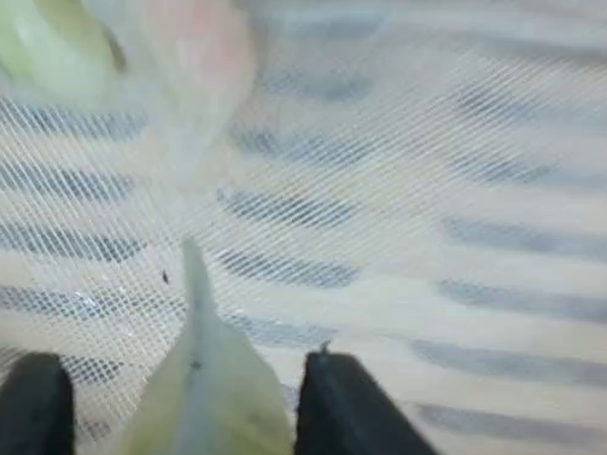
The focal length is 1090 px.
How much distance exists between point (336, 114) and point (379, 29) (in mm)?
21

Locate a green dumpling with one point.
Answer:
(191, 453)

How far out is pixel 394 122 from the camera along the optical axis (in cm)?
25.0

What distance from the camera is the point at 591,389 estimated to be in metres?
0.262

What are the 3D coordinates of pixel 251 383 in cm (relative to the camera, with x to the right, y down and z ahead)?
(-0.6, 1.8, 12.6)

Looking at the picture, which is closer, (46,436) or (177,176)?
(46,436)

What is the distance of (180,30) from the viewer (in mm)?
227

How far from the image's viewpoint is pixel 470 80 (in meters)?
0.250

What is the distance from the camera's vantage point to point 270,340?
25.5 cm

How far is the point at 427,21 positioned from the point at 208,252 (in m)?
0.072

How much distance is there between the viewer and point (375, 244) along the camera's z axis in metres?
0.254

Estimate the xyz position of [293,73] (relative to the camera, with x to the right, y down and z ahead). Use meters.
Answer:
(-0.002, -0.035, 0.247)

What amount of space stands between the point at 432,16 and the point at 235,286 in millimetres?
76

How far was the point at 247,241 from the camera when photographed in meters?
0.252

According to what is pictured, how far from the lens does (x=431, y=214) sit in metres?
0.254

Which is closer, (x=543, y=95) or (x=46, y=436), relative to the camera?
(x=46, y=436)
